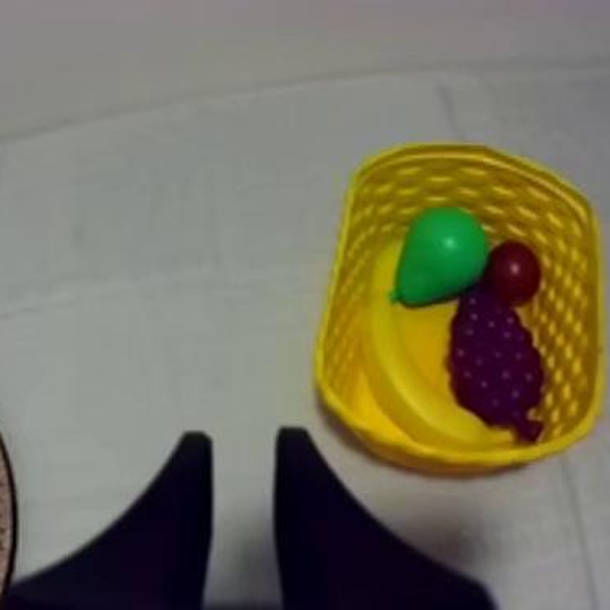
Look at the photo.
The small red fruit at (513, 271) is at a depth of 43.9 centimetres.
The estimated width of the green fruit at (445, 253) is 6.2 centimetres.
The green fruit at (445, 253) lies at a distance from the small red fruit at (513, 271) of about 5.4 centimetres.
